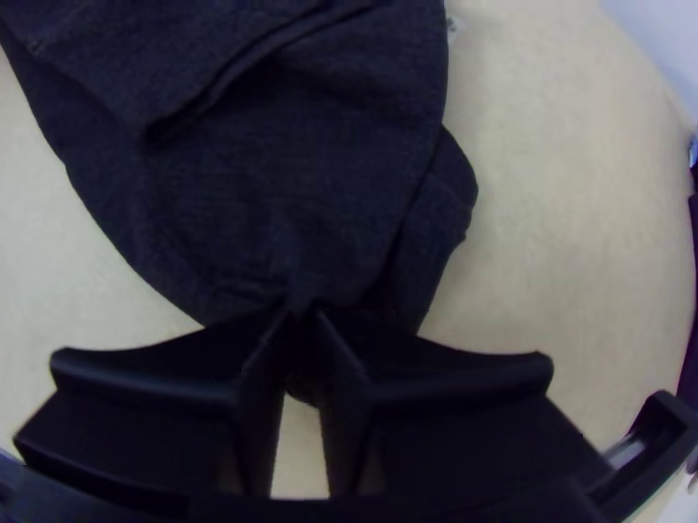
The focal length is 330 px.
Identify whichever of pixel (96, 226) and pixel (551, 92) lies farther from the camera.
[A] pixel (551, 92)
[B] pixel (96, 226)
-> [A]
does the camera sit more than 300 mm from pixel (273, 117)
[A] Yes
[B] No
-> [B]
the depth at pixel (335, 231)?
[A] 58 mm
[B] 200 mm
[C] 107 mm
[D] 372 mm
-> [C]
